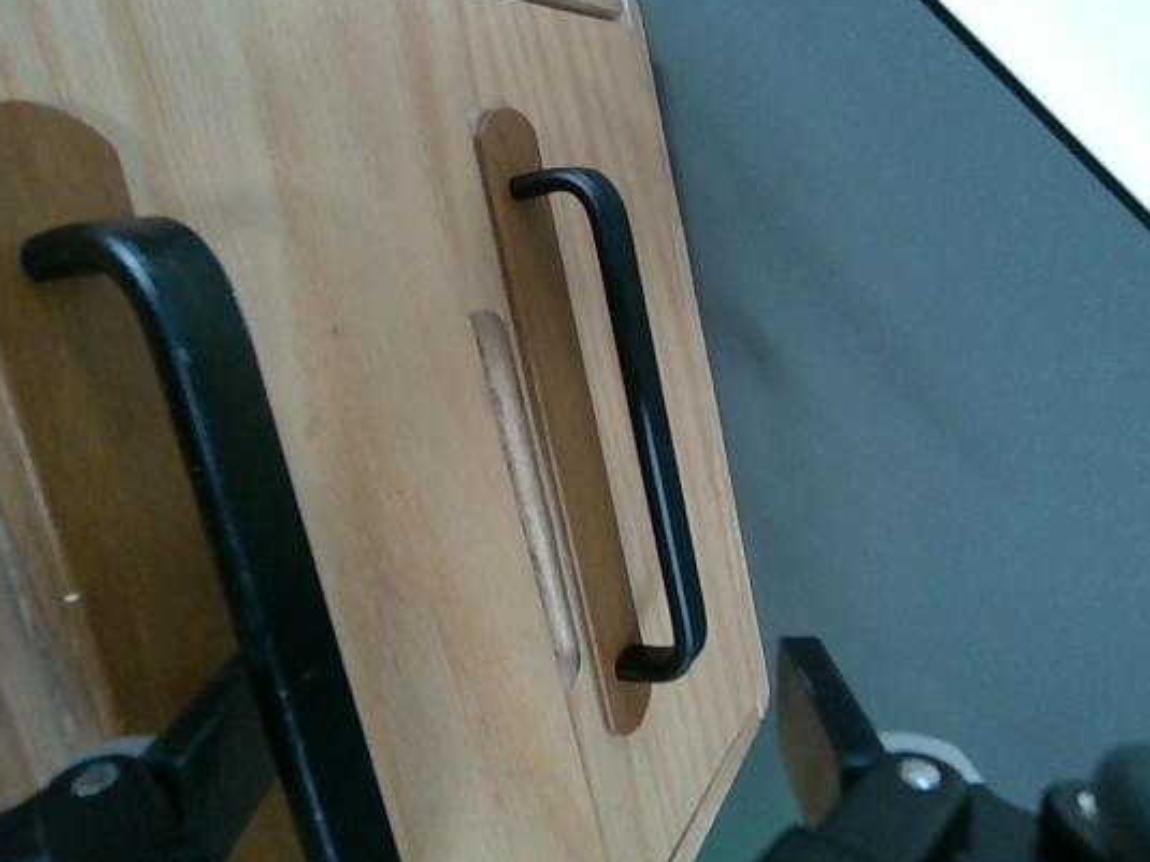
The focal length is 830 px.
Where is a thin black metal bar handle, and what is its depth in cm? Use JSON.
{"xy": [177, 291], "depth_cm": 11.7}
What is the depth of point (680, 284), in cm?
35.7
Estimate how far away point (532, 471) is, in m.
0.245
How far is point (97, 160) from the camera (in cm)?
13.9
